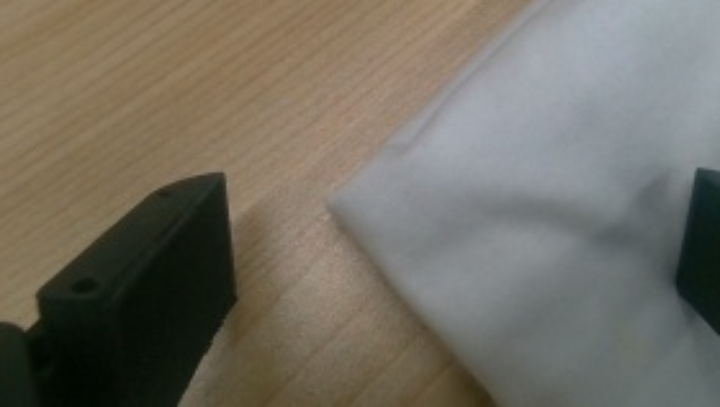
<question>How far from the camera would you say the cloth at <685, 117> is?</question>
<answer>~9.9cm</answer>
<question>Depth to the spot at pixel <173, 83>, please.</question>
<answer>~11.9cm</answer>
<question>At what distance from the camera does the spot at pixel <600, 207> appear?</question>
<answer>~9.2cm</answer>
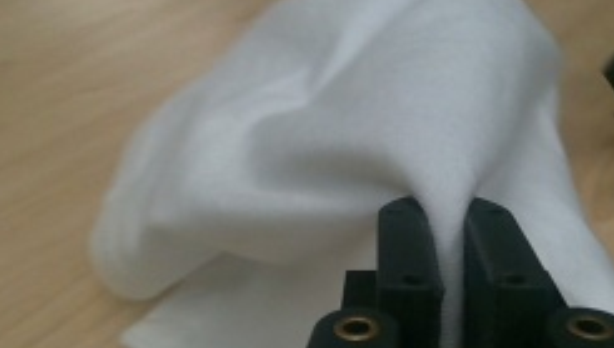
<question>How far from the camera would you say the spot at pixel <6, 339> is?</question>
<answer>~19.9cm</answer>
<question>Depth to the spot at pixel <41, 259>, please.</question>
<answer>~22.1cm</answer>
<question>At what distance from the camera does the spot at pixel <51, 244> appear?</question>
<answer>~22.6cm</answer>
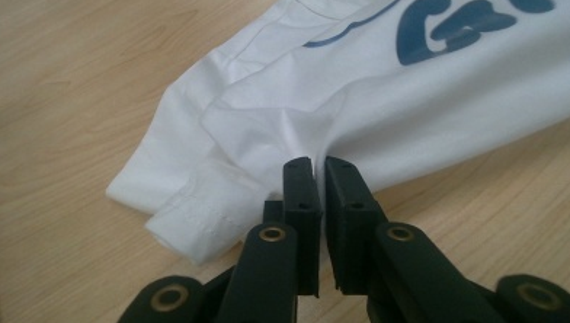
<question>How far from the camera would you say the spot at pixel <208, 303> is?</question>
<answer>~6.1cm</answer>
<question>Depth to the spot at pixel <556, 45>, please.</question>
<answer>~12.4cm</answer>
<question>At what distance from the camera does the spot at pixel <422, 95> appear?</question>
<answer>~11.6cm</answer>
